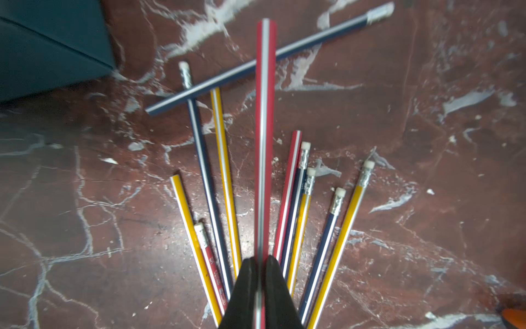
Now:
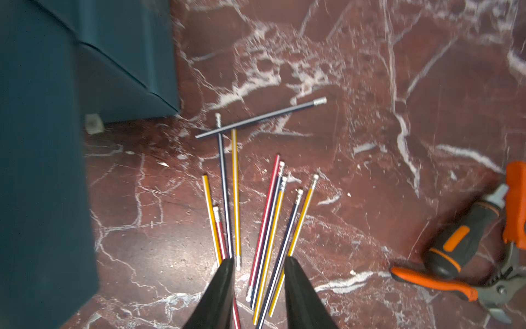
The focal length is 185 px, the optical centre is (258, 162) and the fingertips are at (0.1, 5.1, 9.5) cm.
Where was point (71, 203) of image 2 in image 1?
out of view
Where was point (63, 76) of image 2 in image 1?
out of view
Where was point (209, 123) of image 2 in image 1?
[171, 83]
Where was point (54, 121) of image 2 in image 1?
out of view
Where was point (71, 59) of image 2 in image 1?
out of view
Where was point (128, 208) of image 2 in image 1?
[72, 231]
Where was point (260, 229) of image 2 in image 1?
[274, 254]
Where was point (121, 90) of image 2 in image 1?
out of view
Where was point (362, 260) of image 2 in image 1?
[447, 297]
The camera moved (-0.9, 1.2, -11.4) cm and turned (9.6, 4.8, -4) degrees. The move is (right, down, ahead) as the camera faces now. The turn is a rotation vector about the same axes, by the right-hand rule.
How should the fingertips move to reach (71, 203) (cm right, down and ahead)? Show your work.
In image 1: out of view, so can't triangulate
Depth ~ 9.8 cm
Right of the camera = (x - centre x) * depth / focal length = (71 - 258) * 9.8 / 185 = -9.9 cm
Down from the camera = (y - centre y) * depth / focal length = (203 - 162) * 9.8 / 185 = 2.2 cm
From the fingertips = (right, down, depth) - fingertips = (-9.9, 2.2, 9.8) - (0.1, 5.1, 9.5) = (-10.0, -2.9, 0.3) cm
Between the fingers? no
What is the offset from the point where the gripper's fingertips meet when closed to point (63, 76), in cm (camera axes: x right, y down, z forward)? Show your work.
In image 1: out of view, so can't triangulate
Depth ~ 10.2 cm
Right of the camera ~ -10.8 cm
Down from the camera ~ -4.4 cm
From the fingertips = (right, down, depth) - fingertips = (-10.8, -4.4, 10.2) - (0.1, 5.1, 9.5) = (-10.9, -9.5, 0.7) cm
Between the fingers? no
